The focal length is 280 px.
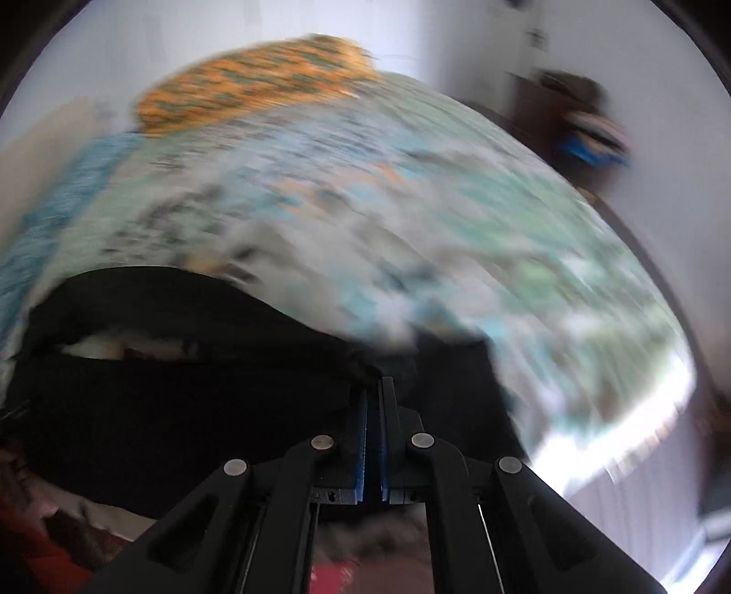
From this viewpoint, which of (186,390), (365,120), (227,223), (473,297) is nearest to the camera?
(186,390)

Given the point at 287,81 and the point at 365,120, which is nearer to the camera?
the point at 365,120

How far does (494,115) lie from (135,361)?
307.9cm

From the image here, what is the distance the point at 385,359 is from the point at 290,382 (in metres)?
0.085

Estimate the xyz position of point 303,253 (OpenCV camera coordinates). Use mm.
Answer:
(-79, -73, 327)

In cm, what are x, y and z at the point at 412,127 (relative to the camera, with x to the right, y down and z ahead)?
(9.9, -43.4, 54.5)

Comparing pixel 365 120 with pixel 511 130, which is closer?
pixel 365 120

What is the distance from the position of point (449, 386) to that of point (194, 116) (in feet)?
4.089

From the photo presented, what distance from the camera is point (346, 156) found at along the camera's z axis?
1.519ft

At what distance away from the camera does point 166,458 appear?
0.181 m

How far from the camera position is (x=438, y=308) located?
273 mm

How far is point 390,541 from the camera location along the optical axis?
0.158 meters

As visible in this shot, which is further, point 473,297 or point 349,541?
point 473,297

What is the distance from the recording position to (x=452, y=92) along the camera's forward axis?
2.119 metres

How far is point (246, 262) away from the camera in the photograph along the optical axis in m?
0.325

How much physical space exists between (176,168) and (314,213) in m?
0.526

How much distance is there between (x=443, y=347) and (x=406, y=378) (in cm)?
4.8

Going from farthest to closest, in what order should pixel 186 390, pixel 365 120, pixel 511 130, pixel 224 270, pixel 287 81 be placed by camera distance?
pixel 511 130, pixel 287 81, pixel 365 120, pixel 224 270, pixel 186 390

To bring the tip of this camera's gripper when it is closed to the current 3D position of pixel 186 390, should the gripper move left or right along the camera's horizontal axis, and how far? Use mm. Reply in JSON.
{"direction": "left", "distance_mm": 177}

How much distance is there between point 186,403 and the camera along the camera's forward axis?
214mm

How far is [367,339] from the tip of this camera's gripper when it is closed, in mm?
127

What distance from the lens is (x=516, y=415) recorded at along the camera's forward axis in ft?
0.667

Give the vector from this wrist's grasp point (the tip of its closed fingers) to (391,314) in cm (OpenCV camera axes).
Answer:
(2.0, -3.6, 14.1)

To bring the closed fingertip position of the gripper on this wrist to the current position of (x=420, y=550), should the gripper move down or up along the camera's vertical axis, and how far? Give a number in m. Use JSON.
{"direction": "down", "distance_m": 0.146}

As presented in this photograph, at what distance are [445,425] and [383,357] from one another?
0.080m

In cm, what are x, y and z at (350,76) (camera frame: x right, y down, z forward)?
(-6.8, -83.6, 72.3)

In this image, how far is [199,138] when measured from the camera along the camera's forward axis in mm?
653
